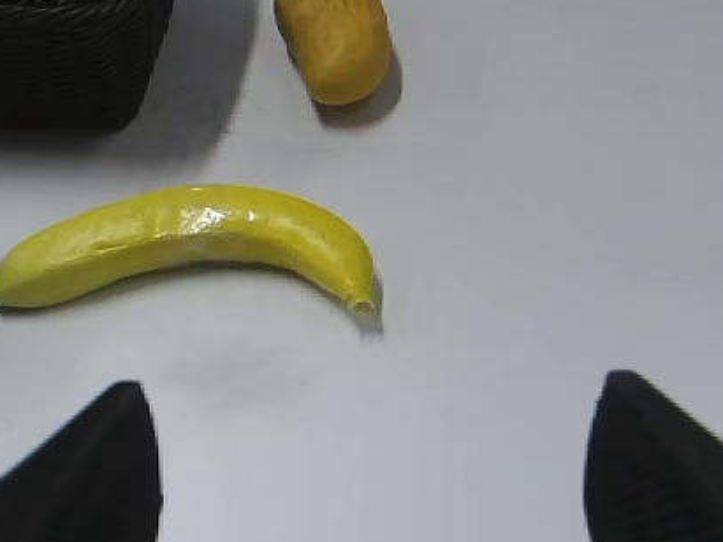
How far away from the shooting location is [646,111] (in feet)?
1.657

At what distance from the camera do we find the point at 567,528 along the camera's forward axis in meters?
0.349

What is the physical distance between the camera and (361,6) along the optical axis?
50.7 centimetres

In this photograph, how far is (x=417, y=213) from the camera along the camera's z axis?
0.464 meters

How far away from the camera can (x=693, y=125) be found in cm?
49.5

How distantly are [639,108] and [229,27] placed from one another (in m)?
0.270

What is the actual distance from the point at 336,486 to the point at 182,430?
0.077 m

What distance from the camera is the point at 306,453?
38.0cm

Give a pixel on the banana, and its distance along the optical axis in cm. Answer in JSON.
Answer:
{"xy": [182, 243], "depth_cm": 42.2}

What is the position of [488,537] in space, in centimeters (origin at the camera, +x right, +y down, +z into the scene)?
(5.1, 10.8, 34.9)

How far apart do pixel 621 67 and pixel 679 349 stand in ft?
0.691

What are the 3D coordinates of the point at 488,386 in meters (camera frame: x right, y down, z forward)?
(0.058, 0.053, 0.393)

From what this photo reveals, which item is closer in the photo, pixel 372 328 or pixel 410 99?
pixel 372 328

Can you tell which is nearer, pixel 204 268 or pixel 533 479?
pixel 533 479

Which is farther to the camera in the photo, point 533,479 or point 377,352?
point 377,352

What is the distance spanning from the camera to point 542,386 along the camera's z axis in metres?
0.391

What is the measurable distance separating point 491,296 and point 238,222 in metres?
0.129

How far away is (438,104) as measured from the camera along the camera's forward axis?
52.1 cm
